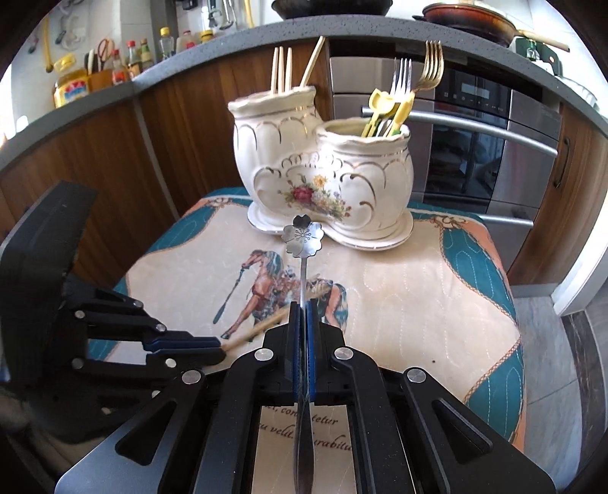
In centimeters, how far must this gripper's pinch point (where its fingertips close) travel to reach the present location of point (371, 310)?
7.4

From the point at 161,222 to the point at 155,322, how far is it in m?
0.54

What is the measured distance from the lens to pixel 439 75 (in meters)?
0.14

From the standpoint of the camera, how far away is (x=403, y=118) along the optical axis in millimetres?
143

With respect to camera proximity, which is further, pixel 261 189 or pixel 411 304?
pixel 261 189

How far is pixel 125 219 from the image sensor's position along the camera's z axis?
1.448 feet

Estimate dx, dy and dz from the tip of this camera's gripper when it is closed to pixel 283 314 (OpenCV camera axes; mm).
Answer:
(-18, 16, 59)

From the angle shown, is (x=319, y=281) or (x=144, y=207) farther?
(x=144, y=207)

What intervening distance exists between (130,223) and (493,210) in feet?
2.97

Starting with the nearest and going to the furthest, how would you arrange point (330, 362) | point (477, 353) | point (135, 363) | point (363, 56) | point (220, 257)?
point (330, 362)
point (477, 353)
point (135, 363)
point (220, 257)
point (363, 56)

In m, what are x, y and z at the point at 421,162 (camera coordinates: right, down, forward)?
(0.245, -0.185, 0.422)

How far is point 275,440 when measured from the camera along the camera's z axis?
11.2 cm

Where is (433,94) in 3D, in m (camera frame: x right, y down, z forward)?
(0.244, -0.296, 0.318)

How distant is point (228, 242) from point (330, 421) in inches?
8.55

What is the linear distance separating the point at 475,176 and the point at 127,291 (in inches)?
26.19

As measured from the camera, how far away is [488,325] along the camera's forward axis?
144 millimetres

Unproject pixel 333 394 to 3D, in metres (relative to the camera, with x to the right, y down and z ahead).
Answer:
(0.009, 0.046, 0.065)

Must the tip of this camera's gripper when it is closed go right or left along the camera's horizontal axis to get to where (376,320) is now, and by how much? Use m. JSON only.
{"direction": "right", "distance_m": 0.055}

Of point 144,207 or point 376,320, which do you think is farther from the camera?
point 144,207

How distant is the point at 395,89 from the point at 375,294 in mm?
195

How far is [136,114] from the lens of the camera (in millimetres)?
403

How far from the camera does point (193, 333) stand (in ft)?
0.59

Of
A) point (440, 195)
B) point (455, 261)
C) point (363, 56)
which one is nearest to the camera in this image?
point (455, 261)

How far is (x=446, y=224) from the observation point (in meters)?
0.24

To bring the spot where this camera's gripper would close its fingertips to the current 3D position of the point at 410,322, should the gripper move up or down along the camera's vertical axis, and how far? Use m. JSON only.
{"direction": "down", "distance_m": 0.020}

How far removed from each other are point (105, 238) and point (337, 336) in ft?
1.79

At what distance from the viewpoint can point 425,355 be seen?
142mm
